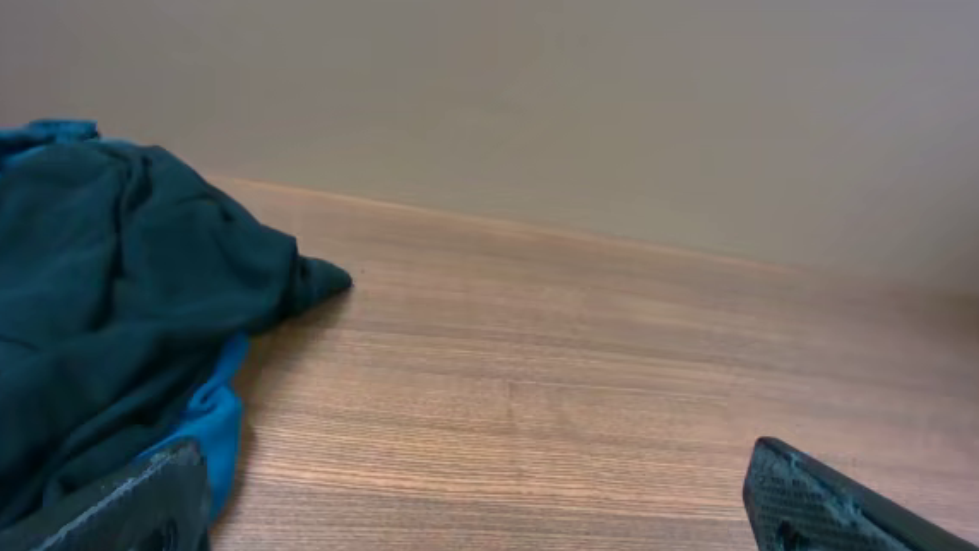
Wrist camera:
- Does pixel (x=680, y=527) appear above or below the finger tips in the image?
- below
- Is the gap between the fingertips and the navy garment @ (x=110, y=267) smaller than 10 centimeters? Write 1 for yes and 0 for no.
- 0
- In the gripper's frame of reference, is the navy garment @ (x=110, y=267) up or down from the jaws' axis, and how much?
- down 5.6 centimeters
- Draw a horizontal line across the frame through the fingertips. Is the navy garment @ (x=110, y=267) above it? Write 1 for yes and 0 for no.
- 1
